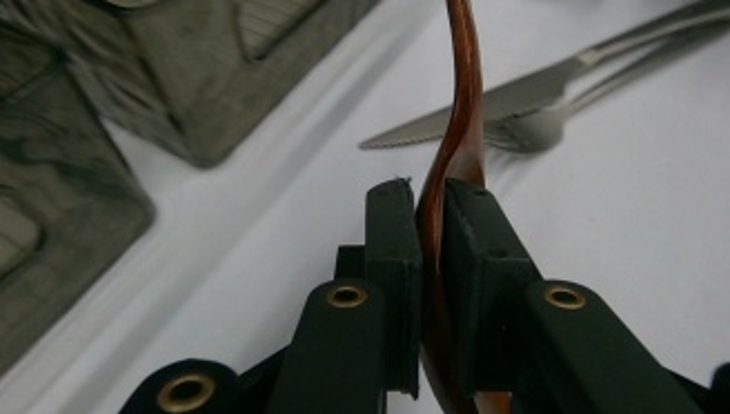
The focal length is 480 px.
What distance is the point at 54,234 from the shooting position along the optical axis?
0.502 ft

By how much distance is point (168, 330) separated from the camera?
170 mm

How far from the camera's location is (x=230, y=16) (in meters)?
0.170

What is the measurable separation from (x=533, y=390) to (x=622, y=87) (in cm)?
20.5

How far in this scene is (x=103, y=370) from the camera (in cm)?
16.4

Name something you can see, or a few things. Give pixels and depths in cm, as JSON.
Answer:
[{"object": "brown wooden spoon", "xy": [461, 90], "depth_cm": 11.1}]

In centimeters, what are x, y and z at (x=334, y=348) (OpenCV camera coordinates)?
(-0.4, 1.8, 6.1)

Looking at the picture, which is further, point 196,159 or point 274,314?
point 196,159

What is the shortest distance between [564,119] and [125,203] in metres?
0.185

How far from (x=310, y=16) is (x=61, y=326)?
154mm

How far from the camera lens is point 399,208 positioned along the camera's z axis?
0.307ft

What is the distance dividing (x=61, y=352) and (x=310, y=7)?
6.46 inches

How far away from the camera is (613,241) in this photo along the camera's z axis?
0.602ft

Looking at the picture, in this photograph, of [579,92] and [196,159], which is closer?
[196,159]

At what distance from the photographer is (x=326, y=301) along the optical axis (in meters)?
0.070

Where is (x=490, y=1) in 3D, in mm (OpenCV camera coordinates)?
(71, -115, 263)

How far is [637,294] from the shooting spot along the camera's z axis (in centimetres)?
17.2

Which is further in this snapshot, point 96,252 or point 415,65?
point 415,65
